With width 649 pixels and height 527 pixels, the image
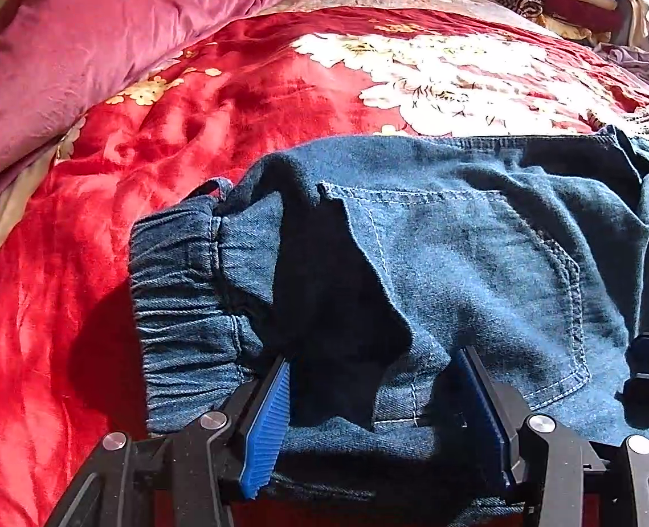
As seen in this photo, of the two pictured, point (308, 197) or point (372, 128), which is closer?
point (308, 197)

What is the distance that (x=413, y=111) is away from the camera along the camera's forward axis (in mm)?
230

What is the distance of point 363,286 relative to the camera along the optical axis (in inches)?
4.23

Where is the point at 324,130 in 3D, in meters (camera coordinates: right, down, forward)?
(-0.002, -0.086, 0.217)

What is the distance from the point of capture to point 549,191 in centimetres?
14.4

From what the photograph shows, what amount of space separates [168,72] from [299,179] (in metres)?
0.35

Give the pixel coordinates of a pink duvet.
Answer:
[62,50]

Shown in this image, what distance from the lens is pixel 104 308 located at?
142 mm

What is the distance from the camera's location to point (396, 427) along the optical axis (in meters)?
0.10

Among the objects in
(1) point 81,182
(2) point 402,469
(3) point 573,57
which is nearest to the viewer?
(2) point 402,469

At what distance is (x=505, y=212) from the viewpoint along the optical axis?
0.14m

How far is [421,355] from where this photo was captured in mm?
103

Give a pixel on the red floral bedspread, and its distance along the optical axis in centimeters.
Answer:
[240, 96], 26.3 centimeters

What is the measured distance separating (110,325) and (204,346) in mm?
67

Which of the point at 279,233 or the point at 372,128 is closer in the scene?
the point at 279,233

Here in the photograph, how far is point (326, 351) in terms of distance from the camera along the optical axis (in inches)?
4.33

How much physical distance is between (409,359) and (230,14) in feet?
2.36

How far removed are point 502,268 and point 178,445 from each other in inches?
5.11

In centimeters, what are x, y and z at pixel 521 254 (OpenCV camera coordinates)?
(8.3, -0.4, 13.3)
